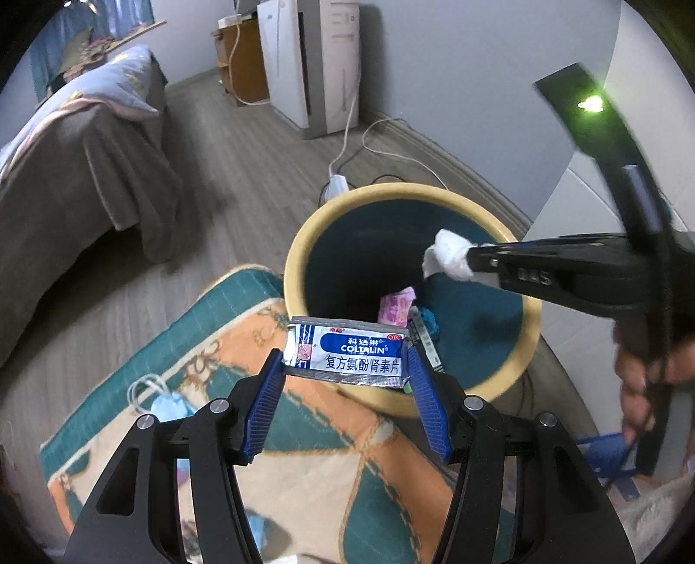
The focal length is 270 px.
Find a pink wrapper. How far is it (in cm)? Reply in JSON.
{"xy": [396, 305], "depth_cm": 38.5}
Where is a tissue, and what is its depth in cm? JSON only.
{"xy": [448, 259], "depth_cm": 20.8}
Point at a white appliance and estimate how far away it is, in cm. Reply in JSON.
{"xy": [313, 65], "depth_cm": 61.9}
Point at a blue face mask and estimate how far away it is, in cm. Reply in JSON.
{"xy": [167, 401], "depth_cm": 19.2}
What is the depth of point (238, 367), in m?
0.218
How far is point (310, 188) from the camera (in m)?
0.699
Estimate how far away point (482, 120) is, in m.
0.515
